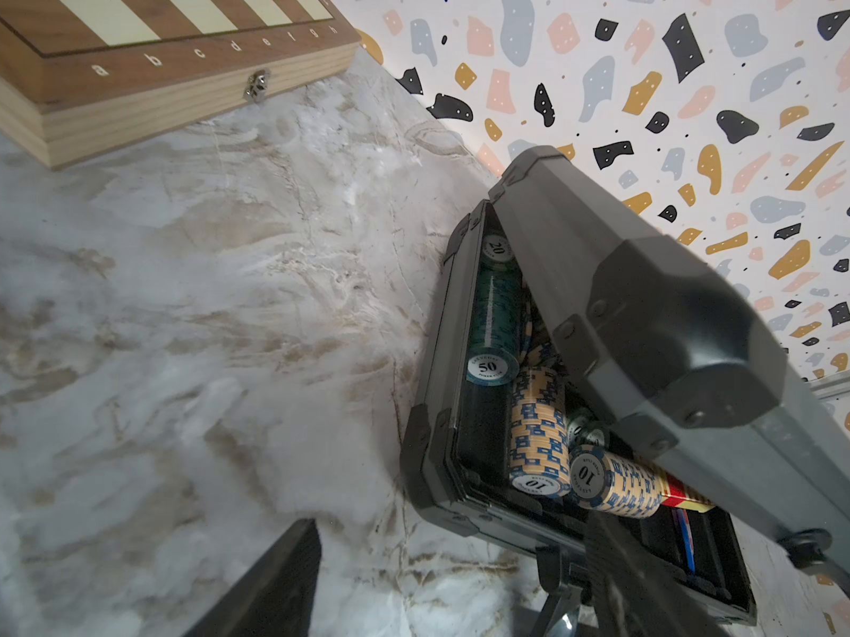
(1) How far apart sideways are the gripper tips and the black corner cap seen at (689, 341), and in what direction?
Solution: 6.9 cm right
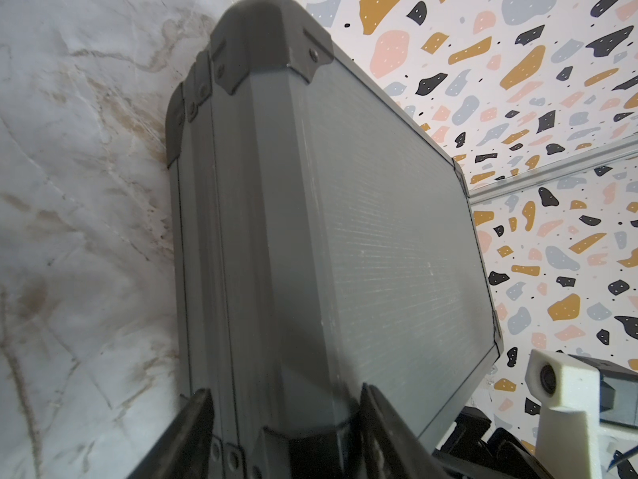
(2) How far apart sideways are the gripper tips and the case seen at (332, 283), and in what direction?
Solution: 1.6 cm right
